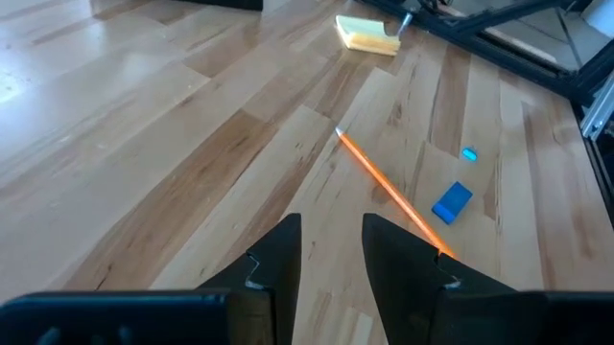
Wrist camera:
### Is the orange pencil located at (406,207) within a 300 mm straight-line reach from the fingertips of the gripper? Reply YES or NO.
YES

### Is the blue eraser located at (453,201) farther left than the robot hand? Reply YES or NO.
NO

